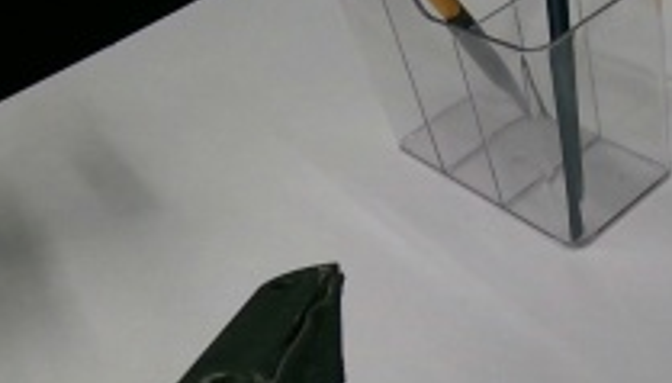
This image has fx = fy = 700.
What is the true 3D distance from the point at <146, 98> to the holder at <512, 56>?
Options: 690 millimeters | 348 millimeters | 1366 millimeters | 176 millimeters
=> 348 millimeters
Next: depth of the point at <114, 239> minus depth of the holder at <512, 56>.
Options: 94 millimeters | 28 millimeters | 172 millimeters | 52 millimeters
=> 172 millimeters
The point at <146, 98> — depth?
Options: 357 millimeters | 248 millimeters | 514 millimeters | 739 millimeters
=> 514 millimeters
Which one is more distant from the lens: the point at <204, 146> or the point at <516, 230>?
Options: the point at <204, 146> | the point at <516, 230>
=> the point at <204, 146>
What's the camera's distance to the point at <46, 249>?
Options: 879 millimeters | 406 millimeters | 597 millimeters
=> 406 millimeters
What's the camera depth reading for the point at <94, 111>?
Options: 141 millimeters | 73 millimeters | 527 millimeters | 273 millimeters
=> 527 millimeters
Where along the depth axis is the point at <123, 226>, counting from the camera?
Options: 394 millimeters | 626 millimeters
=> 394 millimeters
